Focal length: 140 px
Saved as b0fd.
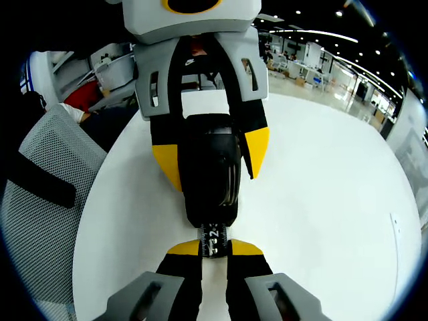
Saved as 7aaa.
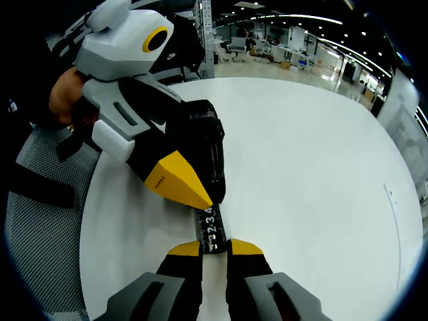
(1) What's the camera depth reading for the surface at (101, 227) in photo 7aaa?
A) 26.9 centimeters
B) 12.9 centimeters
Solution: B
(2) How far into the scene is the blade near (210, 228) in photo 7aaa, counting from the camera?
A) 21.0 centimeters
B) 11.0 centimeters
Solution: B
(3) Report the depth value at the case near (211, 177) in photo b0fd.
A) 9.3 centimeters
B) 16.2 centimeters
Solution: A
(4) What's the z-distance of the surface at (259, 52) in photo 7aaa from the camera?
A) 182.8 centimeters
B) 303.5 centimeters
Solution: B
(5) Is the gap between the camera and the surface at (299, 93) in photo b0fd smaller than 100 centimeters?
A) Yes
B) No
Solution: B
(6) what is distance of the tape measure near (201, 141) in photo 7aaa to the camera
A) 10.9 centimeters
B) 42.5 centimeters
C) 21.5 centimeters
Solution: A
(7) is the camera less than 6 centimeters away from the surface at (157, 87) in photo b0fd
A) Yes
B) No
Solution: B
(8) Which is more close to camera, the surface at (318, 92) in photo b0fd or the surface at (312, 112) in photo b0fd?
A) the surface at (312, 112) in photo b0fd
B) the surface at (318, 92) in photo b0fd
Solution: A
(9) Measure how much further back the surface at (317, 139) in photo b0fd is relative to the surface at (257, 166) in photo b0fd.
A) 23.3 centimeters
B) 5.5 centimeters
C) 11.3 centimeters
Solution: C
